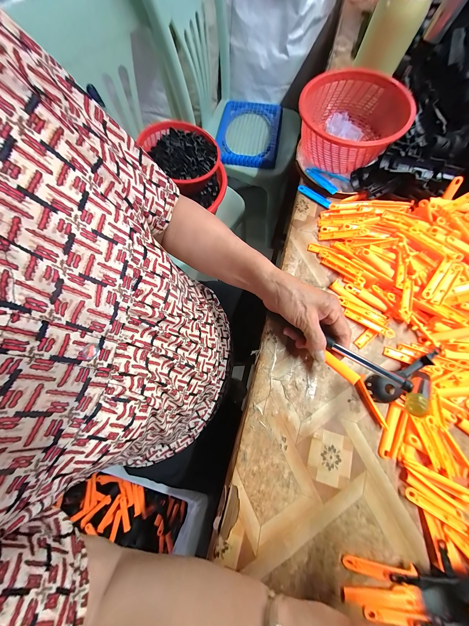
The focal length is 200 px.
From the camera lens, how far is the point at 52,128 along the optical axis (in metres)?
0.146

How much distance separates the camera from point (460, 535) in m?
0.245

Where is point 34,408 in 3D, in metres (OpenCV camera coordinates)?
(-0.140, 0.067, 0.141)

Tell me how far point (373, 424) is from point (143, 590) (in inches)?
12.35

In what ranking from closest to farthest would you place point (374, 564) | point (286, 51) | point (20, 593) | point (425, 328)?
point (20, 593)
point (374, 564)
point (425, 328)
point (286, 51)

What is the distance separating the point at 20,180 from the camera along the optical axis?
0.436 ft

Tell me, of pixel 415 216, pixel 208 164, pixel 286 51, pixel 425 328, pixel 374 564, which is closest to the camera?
pixel 374 564

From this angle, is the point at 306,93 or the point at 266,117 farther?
the point at 266,117

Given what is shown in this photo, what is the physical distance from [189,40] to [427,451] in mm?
1104

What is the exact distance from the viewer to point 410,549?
9.60 inches

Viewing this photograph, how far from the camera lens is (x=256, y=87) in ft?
2.707

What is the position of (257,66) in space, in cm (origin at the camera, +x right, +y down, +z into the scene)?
(8.9, -93.9, 76.7)

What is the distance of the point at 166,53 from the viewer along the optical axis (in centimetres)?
52.1

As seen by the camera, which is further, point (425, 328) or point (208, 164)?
point (208, 164)

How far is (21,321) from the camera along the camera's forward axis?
0.130 meters

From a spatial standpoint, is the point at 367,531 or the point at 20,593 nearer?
the point at 20,593

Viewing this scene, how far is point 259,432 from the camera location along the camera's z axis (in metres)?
0.280

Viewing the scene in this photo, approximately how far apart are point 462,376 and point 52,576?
0.502 metres

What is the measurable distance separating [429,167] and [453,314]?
25.1 cm

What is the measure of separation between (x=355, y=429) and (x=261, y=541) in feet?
0.602

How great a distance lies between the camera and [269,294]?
0.895 ft

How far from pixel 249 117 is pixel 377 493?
4.021 feet

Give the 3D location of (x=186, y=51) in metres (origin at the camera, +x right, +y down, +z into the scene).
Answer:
(-0.141, -0.770, 0.591)
